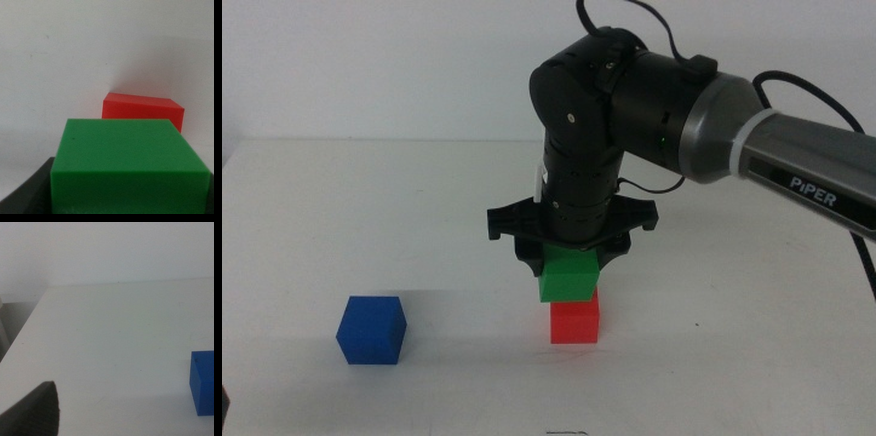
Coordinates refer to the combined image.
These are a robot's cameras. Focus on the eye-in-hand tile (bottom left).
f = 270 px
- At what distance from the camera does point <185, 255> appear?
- 590 mm.
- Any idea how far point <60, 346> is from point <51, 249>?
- 270 mm.
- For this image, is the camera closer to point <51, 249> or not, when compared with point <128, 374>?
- No.
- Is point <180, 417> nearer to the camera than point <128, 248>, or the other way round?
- Point <180, 417>.
